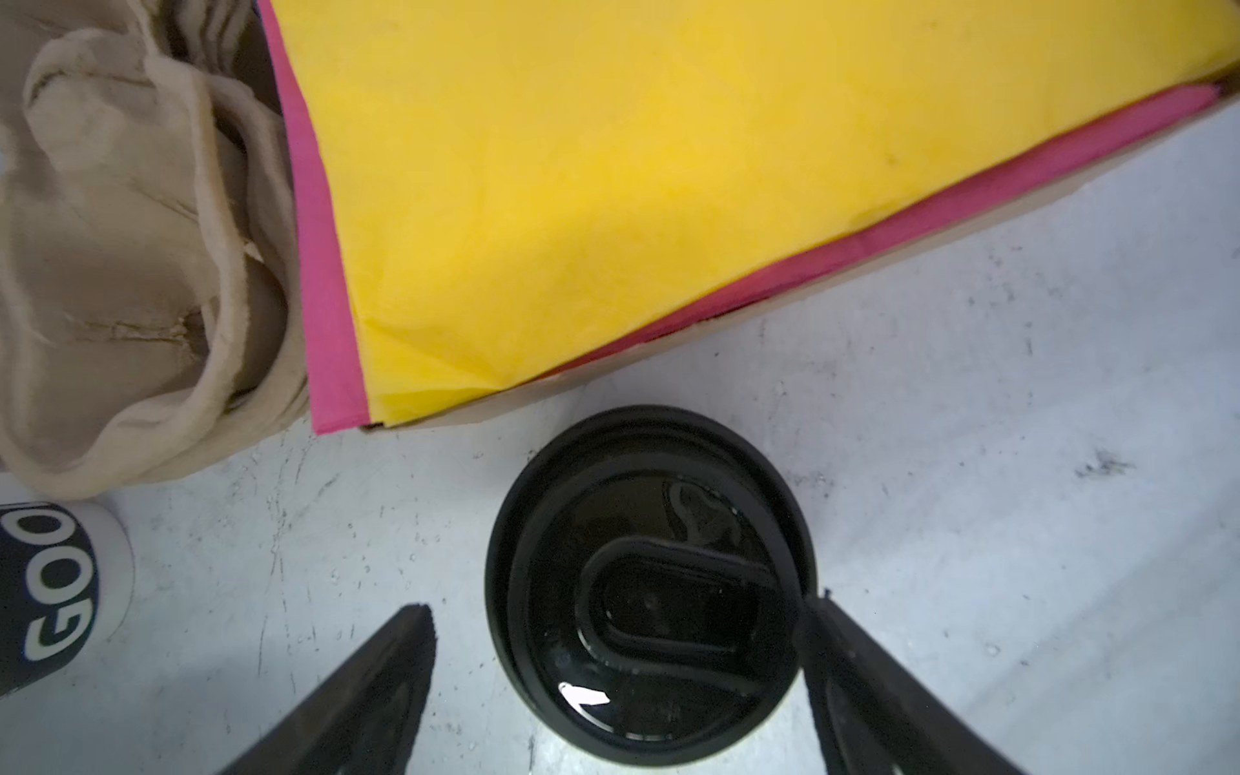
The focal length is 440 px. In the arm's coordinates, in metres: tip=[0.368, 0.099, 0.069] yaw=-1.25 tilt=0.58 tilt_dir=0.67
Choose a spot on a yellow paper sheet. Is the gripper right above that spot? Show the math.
Yellow paper sheet: at (602, 166)
Spot straight below the gripper: (650, 551)
Error right in the image: about -0.002 m
Error up in the image: about 0.098 m
Image right, in the arm's axes = (cos(yaw), sin(yaw)) = (cos(-1.25), sin(-1.25)) = (0.315, -0.949)
Image up, in the arm's axes = (-sin(yaw), cos(yaw)) = (0.949, 0.315)
Move = error right * image right + error up * image up = -0.002 * (0.315, -0.949) + 0.098 * (0.949, 0.315) = (0.092, 0.033) m
Target = tip + move = (0.368, 0.099) + (0.092, 0.033) = (0.460, 0.132) m
Length of the move = sqrt(0.092^2 + 0.033^2) = 0.098 m
Lined up (within 0.02 m)? 0.098 >= 0.02, so no
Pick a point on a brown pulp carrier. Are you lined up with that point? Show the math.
Brown pulp carrier: at (115, 234)
Spot straight below the gripper: (650, 551)
Error right in the image: about -0.174 m
Error up in the image: about 0.099 m
Image right, in the arm's axes = (cos(yaw), sin(yaw)) = (cos(-1.25), sin(-1.25)) = (0.315, -0.949)
Image up, in the arm's axes = (-sin(yaw), cos(yaw)) = (0.949, 0.315)
Move = error right * image right + error up * image up = -0.174 * (0.315, -0.949) + 0.099 * (0.949, 0.315) = (0.039, 0.196) m
Target = tip + move = (0.368, 0.099) + (0.039, 0.196) = (0.407, 0.295) m
Length of the move = sqrt(0.039^2 + 0.196^2) = 0.200 m
Lined up (within 0.02 m)? 0.200 >= 0.02, so no
